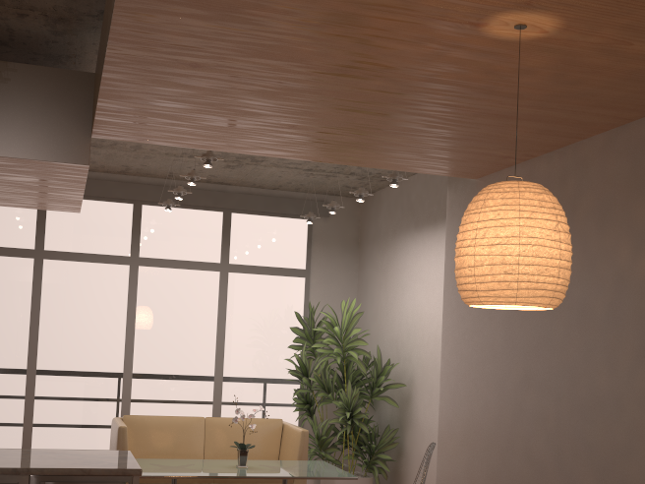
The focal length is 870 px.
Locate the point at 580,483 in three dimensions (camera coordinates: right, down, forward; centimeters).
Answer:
(137, 128, 456)

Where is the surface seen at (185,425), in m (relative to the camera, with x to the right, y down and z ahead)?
(-1.35, 1.80, 8.41)

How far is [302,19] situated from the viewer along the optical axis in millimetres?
3271

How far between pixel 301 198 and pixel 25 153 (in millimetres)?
5339

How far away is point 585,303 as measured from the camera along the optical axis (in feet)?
15.3

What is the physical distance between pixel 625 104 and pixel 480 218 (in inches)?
60.5

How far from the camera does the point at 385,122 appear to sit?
467 centimetres

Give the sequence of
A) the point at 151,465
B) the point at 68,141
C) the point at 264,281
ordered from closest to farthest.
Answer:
the point at 68,141 < the point at 151,465 < the point at 264,281

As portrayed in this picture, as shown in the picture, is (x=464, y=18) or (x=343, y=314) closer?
(x=464, y=18)

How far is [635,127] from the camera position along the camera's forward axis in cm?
442

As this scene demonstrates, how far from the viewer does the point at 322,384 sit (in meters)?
8.68

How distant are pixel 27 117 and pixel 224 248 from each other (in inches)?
191

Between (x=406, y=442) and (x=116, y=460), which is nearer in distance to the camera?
(x=116, y=460)

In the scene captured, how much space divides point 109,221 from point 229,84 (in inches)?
231

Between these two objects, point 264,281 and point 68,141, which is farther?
point 264,281

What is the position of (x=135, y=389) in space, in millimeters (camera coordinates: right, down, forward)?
(-2081, 1631, 9506)

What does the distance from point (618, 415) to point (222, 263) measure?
623 centimetres

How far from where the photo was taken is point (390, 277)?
939 centimetres

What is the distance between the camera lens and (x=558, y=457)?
4.77 meters

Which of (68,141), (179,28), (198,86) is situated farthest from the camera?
(68,141)

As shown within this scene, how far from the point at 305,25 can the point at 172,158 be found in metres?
5.61

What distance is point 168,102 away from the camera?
14.7 ft

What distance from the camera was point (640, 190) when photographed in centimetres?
433
